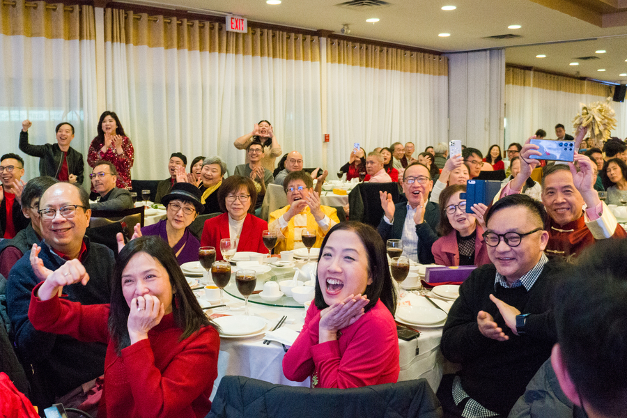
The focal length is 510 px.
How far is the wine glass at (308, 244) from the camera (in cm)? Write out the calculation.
Edge pixels: (308, 229), (308, 261)
Actual span: about 16.8 cm
Span in the image = 261 - 229 = 32 px
Distance from the camera = focal length * actual span / span in the image = 510 * 16.8 / 32 = 267.8 cm
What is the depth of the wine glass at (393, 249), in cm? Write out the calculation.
Edge pixels: (394, 238), (394, 257)
Actual span: about 8.5 cm
Span in the image = 257 - 238 = 19 px
Distance from the camera = focal length * actual span / span in the image = 510 * 8.5 / 19 = 228.2 cm
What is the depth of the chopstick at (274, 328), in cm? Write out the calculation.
Edge pixels: (285, 315), (265, 344)
Actual span: about 13.2 cm
Span in the image = sqrt((285 - 265)^2 + (344 - 315)^2) = 35 px
Distance from the camera = focal length * actual span / span in the image = 510 * 13.2 / 35 = 192.3 cm
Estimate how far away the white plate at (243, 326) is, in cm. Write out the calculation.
Edge pixels: (214, 321), (266, 321)
Actual span: about 18.9 cm
Span in the image = 266 - 214 = 52 px
Distance from the camera = focal length * actual span / span in the image = 510 * 18.9 / 52 = 185.4 cm
